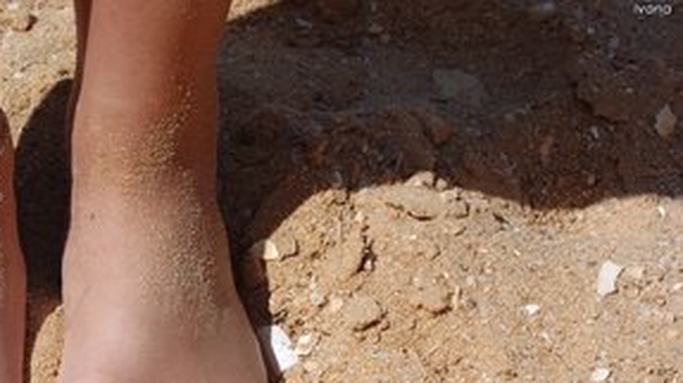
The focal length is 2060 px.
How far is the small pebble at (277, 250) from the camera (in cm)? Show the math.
Edges: (249, 250), (299, 248)
Actual size ~ 2.0 cm
Apparent size = sqrt((299 - 249)**2 + (250 - 248)**2) = 50 px
Depth = focal length * actual size / apparent size = 2060 * 2.0 / 50 = 82.4 cm
